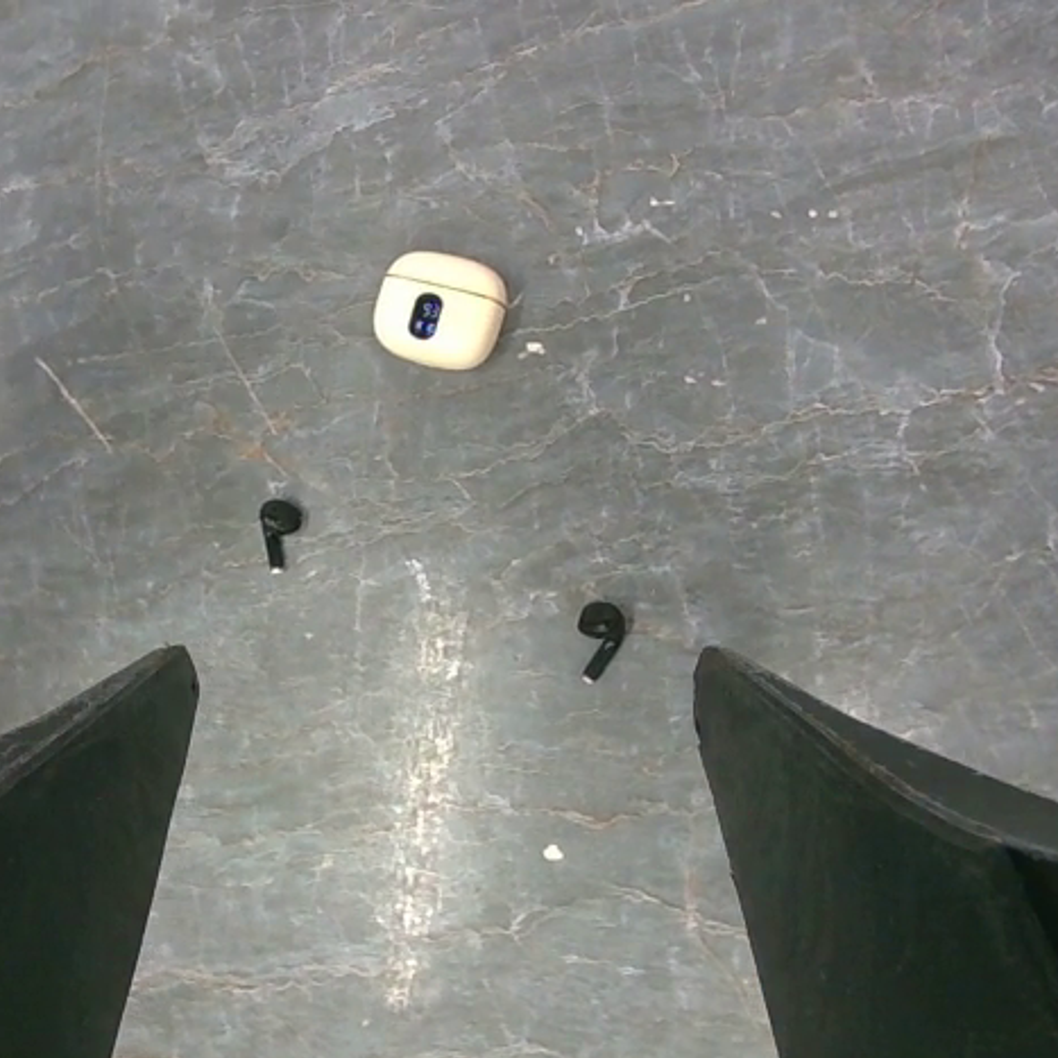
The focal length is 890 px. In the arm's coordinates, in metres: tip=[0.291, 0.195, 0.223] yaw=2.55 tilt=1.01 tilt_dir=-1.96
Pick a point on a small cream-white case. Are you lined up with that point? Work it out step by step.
Small cream-white case: pixel (470, 293)
Going straight down, the gripper lands at: (611, 656)
Gap right in the picture ~ -0.047 m
Gap up in the picture ~ 0.144 m
Picture right, in the arm's axes = (cos(yaw), sin(yaw)) = (cos(2.55), sin(2.55)) = (-0.830, 0.558)
Picture up, in the arm's axes = (-sin(yaw), cos(yaw)) = (-0.558, -0.830)
Move = gap right * picture right + gap up * picture up = -0.047 * (-0.830, 0.558) + 0.144 * (-0.558, -0.830) = (-0.041, -0.146) m
Goal = tip + move = (0.291, 0.195) + (-0.041, -0.146) = (0.250, 0.049) m
Length of the move = sqrt((-0.041)**2 + (-0.146)**2) = 0.152 m
Lined up (within 0.02 m)? 0.152 >= 0.02, so no
